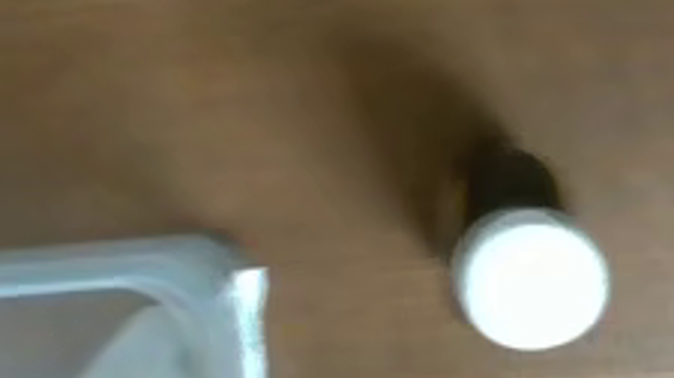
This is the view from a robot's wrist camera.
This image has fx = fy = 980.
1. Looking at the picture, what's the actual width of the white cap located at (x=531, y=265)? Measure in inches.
1.4
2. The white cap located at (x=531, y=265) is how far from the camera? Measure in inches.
8.6
